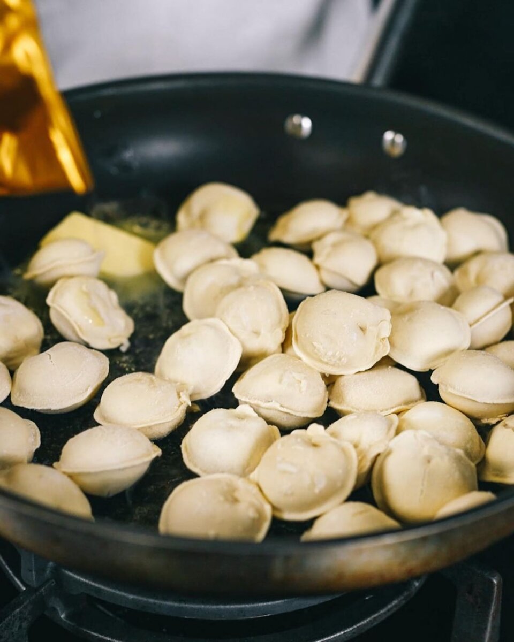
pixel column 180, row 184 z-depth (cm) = 55.3
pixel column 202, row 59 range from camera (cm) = 64.1
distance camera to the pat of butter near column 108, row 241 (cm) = 49.6
